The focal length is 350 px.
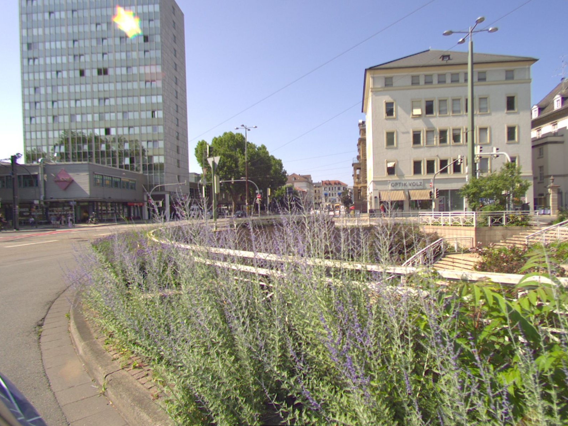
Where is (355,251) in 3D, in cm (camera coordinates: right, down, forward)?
(484, 253, 2377)

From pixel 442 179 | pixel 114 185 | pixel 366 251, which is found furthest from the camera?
pixel 114 185

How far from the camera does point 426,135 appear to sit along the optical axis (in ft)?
147

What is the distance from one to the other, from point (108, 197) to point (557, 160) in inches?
2587

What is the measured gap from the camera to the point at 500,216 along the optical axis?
21124 mm

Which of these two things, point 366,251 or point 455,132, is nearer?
point 366,251

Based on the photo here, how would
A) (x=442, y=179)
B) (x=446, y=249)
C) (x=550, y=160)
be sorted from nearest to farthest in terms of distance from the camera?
(x=446, y=249) → (x=442, y=179) → (x=550, y=160)

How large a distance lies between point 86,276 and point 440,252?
61.2ft

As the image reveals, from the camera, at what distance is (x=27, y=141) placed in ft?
226

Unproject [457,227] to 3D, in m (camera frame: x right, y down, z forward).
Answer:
(10.98, 0.88, 22.29)

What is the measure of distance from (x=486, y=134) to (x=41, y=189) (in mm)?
60402

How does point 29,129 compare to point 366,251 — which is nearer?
point 366,251

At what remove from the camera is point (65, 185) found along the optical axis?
167 feet

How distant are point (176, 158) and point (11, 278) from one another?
65939 mm

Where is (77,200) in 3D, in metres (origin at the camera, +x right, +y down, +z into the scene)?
(-29.58, -1.80, 51.08)

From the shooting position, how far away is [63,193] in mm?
51195

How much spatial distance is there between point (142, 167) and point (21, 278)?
62.4 meters

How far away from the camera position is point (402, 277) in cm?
2024

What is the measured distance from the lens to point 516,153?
43.7 meters

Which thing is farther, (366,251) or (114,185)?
(114,185)

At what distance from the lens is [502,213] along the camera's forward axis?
2121cm

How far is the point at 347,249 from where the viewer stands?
78.7ft

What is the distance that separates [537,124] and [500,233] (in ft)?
144
